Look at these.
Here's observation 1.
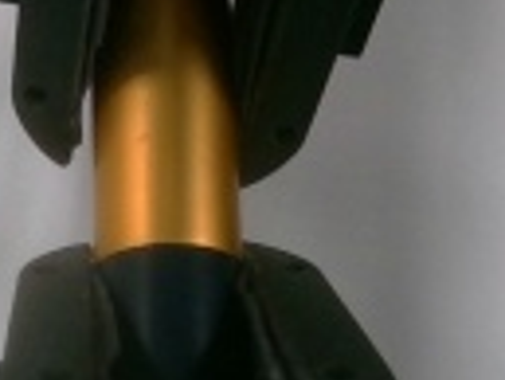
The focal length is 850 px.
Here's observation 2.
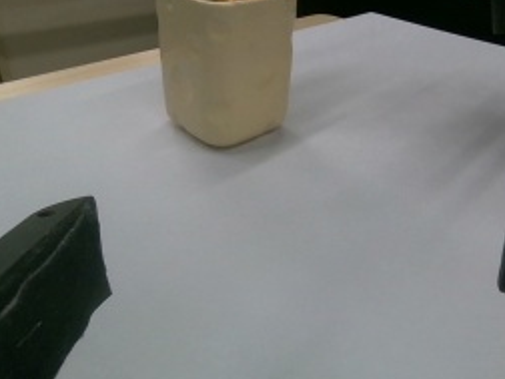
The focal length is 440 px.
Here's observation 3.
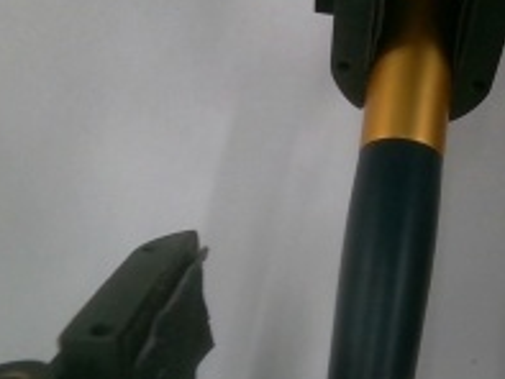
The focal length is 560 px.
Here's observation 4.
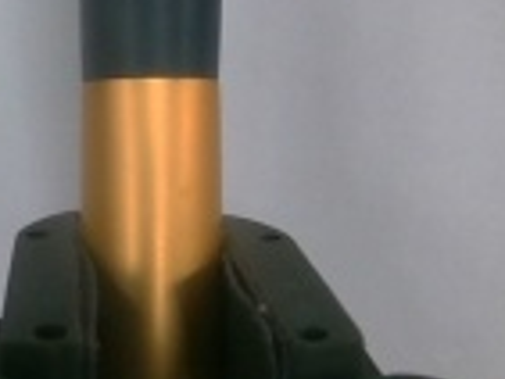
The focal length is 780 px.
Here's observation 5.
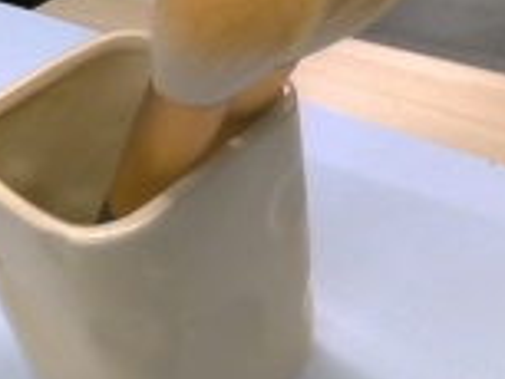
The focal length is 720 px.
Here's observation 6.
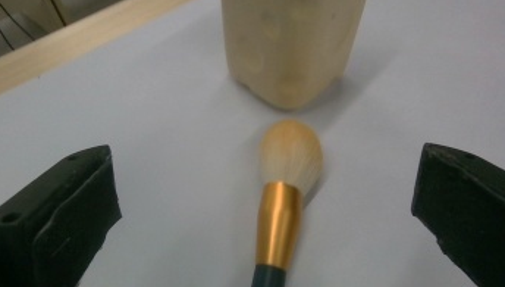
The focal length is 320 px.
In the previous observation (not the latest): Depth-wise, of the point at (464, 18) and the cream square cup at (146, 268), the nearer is the cream square cup at (146, 268).
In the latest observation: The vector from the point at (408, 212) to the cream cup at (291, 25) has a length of 14 cm.
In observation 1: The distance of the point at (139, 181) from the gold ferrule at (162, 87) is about 1 cm.
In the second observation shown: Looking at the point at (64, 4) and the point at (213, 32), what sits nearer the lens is the point at (213, 32).
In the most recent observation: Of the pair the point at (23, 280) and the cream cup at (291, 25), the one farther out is the cream cup at (291, 25).
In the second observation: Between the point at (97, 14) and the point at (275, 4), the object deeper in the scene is the point at (97, 14).
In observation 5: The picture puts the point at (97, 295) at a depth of 16 cm.
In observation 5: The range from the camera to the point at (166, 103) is 15 cm.
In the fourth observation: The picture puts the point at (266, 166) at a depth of 14 cm.
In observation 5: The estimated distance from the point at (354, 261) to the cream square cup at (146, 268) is 14 cm.
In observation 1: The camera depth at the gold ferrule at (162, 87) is 9 cm.
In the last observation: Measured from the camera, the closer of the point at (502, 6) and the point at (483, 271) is the point at (483, 271).
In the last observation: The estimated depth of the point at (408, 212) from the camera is 21 cm.
